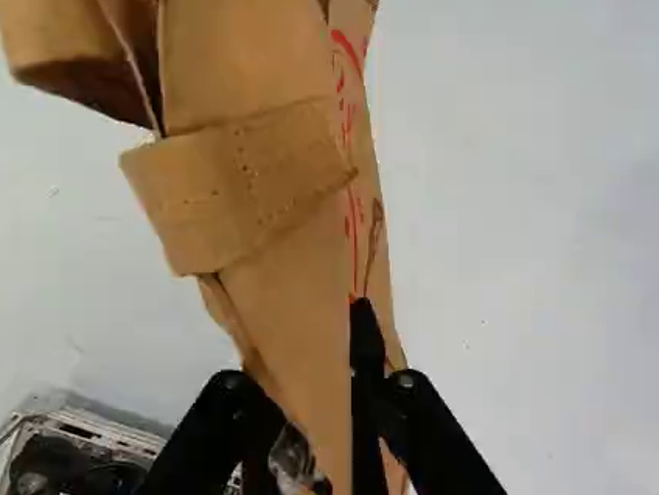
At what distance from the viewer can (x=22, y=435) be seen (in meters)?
0.649

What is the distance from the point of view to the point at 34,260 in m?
0.679

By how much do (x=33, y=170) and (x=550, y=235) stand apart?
40.87 inches

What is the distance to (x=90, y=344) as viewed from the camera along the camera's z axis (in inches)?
28.58

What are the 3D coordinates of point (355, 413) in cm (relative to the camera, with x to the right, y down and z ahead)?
(0.8, 5.0, 11.8)

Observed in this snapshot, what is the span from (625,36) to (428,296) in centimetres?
69.2

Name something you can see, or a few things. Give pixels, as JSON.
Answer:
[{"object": "bag", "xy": [263, 41]}]

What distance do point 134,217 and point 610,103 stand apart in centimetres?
100.8

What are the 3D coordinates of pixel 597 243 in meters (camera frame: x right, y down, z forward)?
(0.601, -0.010, 0.849)

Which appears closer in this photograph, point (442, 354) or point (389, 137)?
point (389, 137)

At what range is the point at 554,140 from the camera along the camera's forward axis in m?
0.786

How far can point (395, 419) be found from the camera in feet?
0.411

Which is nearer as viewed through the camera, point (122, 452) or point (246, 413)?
point (246, 413)

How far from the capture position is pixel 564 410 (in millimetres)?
917

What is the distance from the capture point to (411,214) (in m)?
0.769

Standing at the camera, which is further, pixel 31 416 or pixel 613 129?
pixel 613 129

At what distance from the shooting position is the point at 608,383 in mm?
924

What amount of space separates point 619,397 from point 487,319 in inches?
16.73
